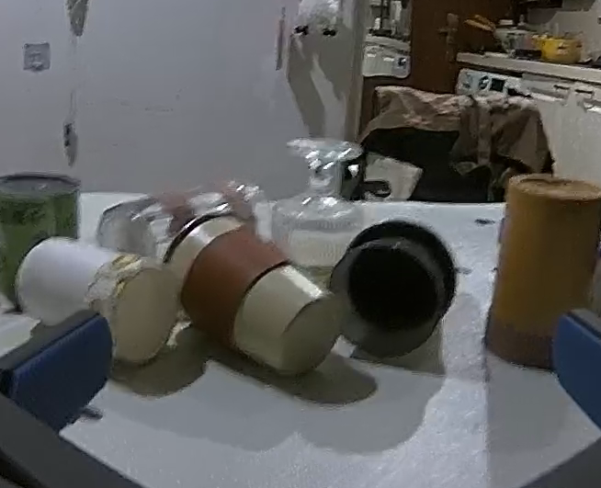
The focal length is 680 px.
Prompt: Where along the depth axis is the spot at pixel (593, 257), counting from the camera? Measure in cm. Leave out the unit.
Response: 41.6

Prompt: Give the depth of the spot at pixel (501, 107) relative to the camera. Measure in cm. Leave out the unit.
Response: 142.5

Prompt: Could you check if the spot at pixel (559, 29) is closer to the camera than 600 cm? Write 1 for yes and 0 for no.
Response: 1

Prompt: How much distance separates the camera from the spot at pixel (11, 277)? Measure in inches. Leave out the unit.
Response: 18.7

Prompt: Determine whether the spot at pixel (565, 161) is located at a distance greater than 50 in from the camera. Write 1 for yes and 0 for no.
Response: 1

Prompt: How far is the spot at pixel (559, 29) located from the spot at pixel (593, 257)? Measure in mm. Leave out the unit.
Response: 3138

